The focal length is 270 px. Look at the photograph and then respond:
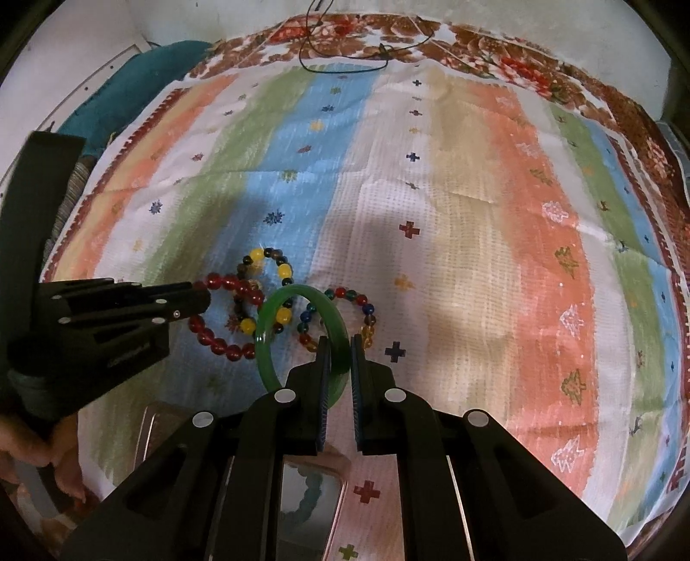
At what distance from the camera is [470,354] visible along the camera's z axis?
19.1 cm

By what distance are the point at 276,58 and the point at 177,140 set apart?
0.362 m

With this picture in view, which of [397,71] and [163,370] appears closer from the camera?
[163,370]

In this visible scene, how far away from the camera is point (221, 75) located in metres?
0.488

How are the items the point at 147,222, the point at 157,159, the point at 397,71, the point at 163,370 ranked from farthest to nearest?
the point at 397,71 → the point at 157,159 → the point at 147,222 → the point at 163,370

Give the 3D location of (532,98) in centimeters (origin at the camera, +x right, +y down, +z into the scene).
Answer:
(41.2, -40.2, 36.3)

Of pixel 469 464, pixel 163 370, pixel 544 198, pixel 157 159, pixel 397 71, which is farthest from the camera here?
pixel 397 71

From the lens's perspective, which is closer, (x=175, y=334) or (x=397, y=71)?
(x=175, y=334)

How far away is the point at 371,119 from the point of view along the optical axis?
12.89 inches

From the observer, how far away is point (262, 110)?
367mm

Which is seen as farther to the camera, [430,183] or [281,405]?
[430,183]

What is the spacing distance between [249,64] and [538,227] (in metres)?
0.733

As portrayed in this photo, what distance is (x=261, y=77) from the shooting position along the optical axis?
0.441 metres

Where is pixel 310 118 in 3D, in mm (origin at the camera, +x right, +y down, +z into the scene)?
(-51, -245, 342)

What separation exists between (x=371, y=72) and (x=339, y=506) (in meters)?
0.640

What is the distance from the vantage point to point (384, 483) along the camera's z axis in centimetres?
15.4

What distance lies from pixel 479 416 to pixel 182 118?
0.650 meters

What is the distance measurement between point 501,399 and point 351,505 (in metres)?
0.144

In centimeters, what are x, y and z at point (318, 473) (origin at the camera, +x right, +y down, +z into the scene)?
(-1.9, 14.0, 15.8)

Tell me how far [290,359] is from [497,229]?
0.757ft

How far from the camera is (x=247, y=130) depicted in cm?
34.6

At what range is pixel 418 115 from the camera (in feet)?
1.076

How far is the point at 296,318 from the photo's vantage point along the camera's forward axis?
22.0cm
